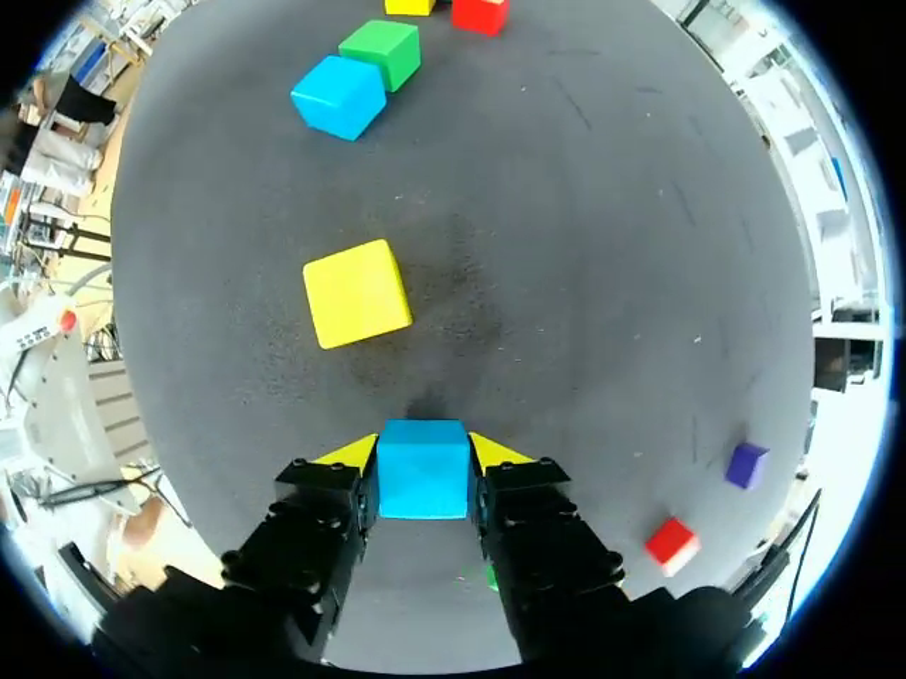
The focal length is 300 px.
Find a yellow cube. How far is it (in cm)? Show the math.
Location: (354, 286)
Edge pixels: (342, 251), (367, 337)
Apparent span = √((367 − 342)² + (337 − 251)²) = 90 px
Actual span ≈ 2.9 cm
Depth = focal length × actual span / apparent span = 300 × 2.9 / 90 = 9.7 cm
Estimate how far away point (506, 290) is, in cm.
12.2
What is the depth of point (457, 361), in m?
0.123
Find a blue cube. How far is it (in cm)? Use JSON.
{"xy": [341, 95], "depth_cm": 9.2}
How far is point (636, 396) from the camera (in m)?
0.123
